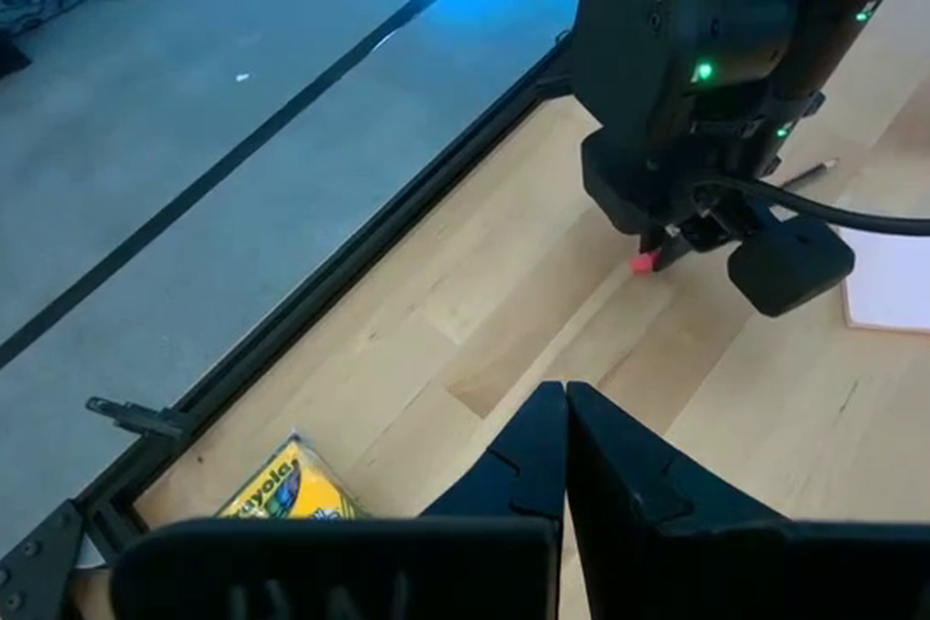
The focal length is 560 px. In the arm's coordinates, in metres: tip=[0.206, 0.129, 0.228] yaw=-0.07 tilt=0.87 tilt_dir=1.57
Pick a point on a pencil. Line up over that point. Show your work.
Pencil: at (810, 173)
Spot straight below the gripper: (571, 556)
Error right in the picture: about 0.193 m
Error up in the picture: about 0.259 m
Picture right, in the arm's axes = (cos(yaw), sin(yaw)) = (cos(-0.07), sin(-0.07)) = (0.998, -0.070)
Picture up, in the arm's axes = (-sin(yaw), cos(yaw)) = (0.070, 0.998)
Move = error right * picture right + error up * picture up = 0.193 * (0.998, -0.070) + 0.259 * (0.070, 0.998) = (0.211, 0.245) m
Goal = tip + move = (0.206, 0.129) + (0.211, 0.245) = (0.417, 0.374) m
Length of the move = sqrt(0.211^2 + 0.245^2) = 0.323 m
Lined up to begin with (within 0.02 m)? 0.323 >= 0.02, so no
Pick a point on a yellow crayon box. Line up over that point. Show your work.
Yellow crayon box: at (285, 488)
Spot straight below the gripper: (571, 556)
Error right in the picture: about -0.165 m
Error up in the picture: about 0.036 m
Picture right, in the arm's axes = (cos(yaw), sin(yaw)) = (cos(-0.07), sin(-0.07)) = (0.998, -0.070)
Picture up, in the arm's axes = (-sin(yaw), cos(yaw)) = (0.070, 0.998)
Move = error right * picture right + error up * picture up = -0.165 * (0.998, -0.070) + 0.036 * (0.070, 0.998) = (-0.162, 0.047) m
Goal = tip + move = (0.206, 0.129) + (-0.162, 0.047) = (0.044, 0.176) m
Length of the move = sqrt((-0.162)^2 + 0.047^2) = 0.169 m
Lined up to begin with (within 0.02 m)? 0.169 >= 0.02, so no
